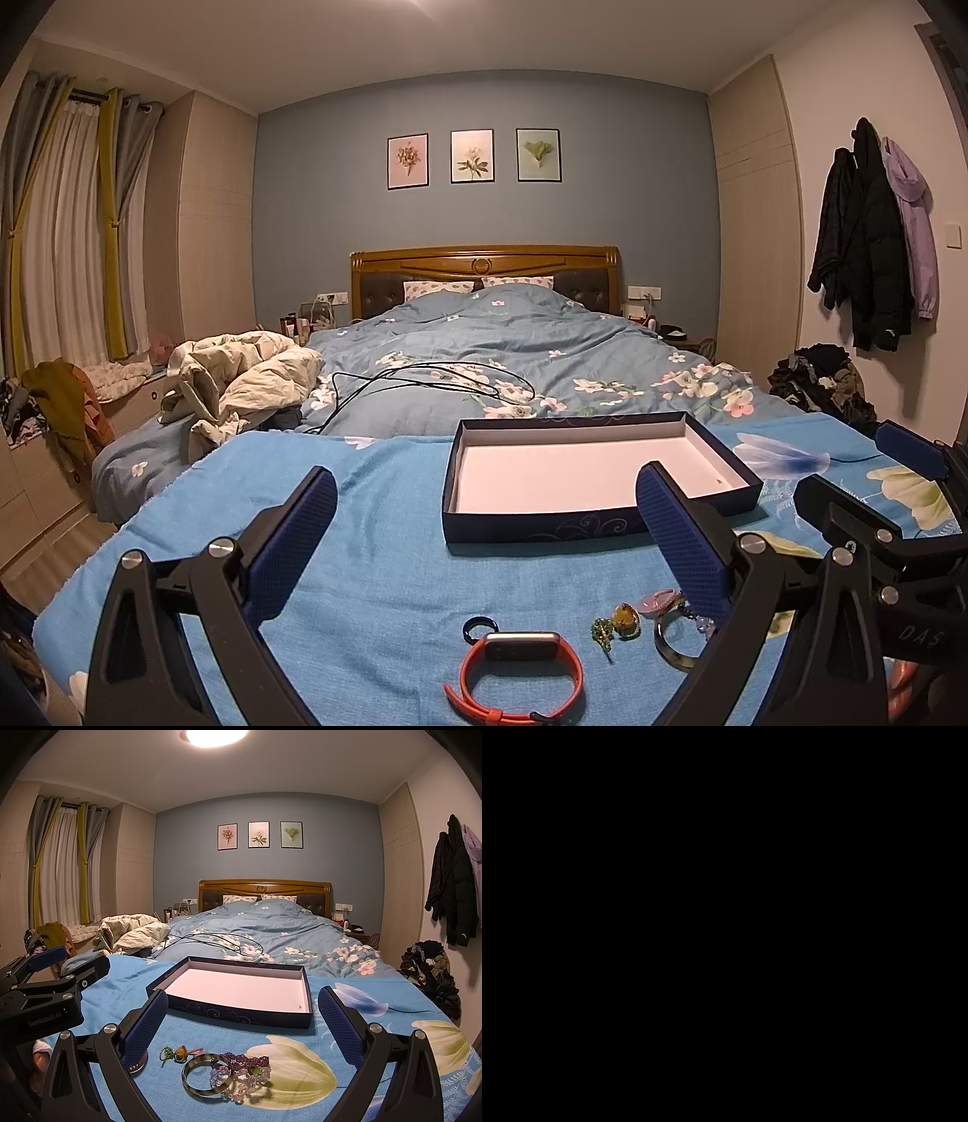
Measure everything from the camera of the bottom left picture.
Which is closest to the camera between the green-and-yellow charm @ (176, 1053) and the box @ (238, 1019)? It's the green-and-yellow charm.
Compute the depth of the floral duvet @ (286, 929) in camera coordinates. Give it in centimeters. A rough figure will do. The depth is 135cm.
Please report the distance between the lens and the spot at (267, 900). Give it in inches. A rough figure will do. 85in, roughly.
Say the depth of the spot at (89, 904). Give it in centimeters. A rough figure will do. I'd estimate 195cm.
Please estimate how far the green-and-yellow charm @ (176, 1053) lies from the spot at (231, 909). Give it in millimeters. About 1982mm, straight-line.
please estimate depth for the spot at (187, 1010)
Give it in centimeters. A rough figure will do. I'd say 30cm.
